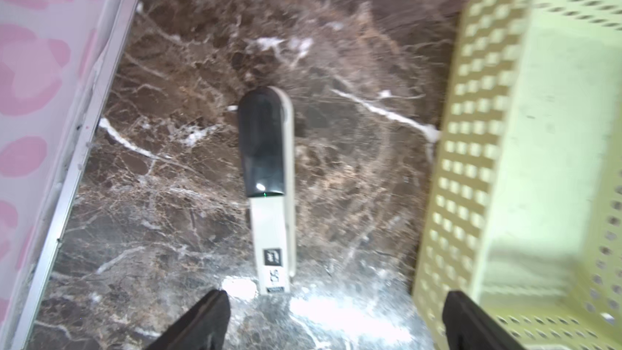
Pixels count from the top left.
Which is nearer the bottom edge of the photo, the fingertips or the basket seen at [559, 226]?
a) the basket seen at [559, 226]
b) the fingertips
b) the fingertips

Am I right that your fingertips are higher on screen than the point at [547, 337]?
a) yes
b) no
a) yes

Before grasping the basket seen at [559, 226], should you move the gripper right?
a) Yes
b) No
a) Yes

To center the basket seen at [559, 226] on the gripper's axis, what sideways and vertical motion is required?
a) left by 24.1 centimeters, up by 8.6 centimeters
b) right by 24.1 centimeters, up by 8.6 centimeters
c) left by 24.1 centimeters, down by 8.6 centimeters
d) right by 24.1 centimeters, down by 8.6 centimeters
d) right by 24.1 centimeters, down by 8.6 centimeters

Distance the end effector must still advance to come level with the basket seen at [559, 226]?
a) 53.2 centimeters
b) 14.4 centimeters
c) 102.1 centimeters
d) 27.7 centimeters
b) 14.4 centimeters

